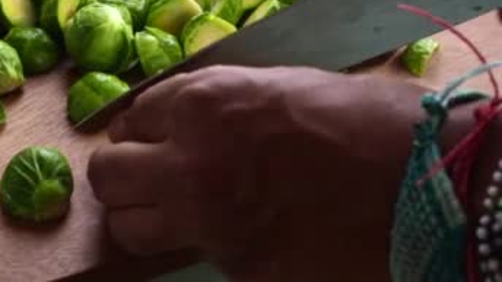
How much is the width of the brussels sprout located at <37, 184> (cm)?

3.2

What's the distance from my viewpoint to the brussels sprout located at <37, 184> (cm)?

73.6

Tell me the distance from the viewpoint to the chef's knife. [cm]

75.6

